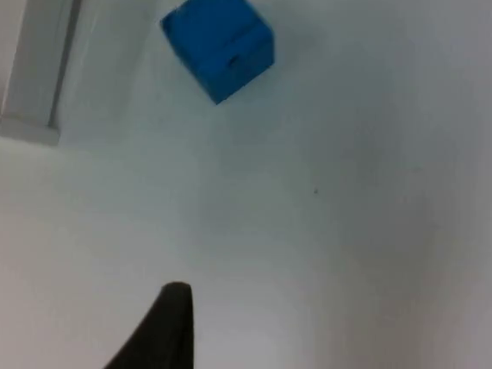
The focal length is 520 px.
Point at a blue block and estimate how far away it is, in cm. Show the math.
Pixel: (217, 33)
Edge pixels: (185, 65), (256, 13)
Size in the image = sqrt((256 - 185)^2 + (65 - 13)^2) = 88 px
True size ≈ 5.1 cm
Depth = focal length * true size / size in the image = 520 * 5.1 / 88 = 30.1 cm
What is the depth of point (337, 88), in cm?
34.0
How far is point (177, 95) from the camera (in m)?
0.351
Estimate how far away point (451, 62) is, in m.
0.335
